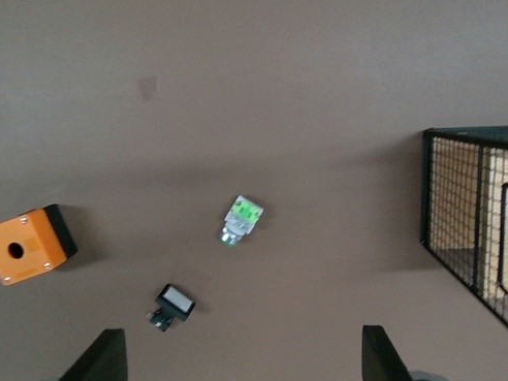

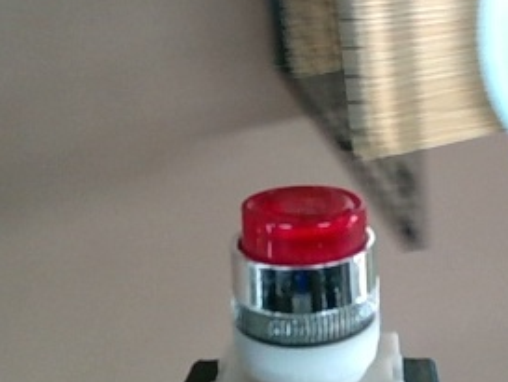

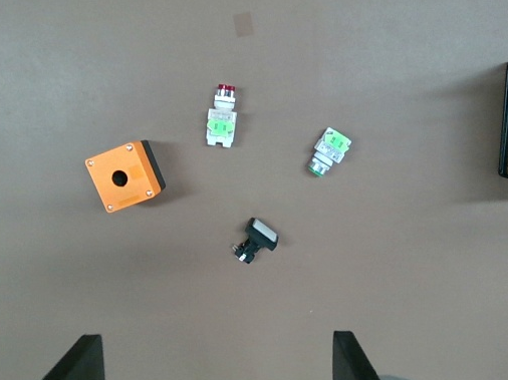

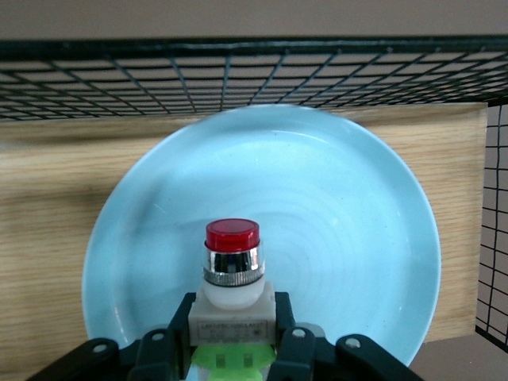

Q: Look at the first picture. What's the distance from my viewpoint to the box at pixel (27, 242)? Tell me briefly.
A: The depth is 0.510 m.
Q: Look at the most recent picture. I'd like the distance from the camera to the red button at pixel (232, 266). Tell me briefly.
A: Around 0.130 m.
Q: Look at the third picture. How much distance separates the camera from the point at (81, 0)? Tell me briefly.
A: I'd say 0.522 m.
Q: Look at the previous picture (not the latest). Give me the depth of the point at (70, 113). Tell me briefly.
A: It's 0.552 m away.
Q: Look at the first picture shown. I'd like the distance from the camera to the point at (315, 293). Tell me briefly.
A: Close to 0.563 m.
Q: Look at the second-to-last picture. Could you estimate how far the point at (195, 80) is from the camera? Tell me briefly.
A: The depth is 0.541 m.
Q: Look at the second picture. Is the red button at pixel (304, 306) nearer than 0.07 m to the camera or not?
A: no
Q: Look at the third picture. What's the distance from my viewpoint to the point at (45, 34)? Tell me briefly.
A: The camera is 0.532 m from the point at (45, 34).
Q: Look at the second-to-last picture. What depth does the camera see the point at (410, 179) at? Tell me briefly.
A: About 0.563 m from the camera.
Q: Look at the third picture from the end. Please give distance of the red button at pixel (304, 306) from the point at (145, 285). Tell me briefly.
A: Somewhere around 0.436 m.
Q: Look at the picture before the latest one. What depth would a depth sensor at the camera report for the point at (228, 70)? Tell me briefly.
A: That's 0.537 m.
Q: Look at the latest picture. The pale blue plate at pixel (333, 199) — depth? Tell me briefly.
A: It's 0.172 m away.
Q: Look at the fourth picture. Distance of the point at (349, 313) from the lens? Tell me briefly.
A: Maybe 0.185 m.
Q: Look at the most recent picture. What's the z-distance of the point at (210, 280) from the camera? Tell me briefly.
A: It's 0.134 m away.
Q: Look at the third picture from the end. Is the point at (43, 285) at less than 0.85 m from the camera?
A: yes
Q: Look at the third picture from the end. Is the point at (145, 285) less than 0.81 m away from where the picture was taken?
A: yes
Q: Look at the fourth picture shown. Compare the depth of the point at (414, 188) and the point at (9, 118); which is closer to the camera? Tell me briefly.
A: the point at (9, 118)
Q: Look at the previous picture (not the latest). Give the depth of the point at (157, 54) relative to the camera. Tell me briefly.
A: The point at (157, 54) sits about 0.535 m away.
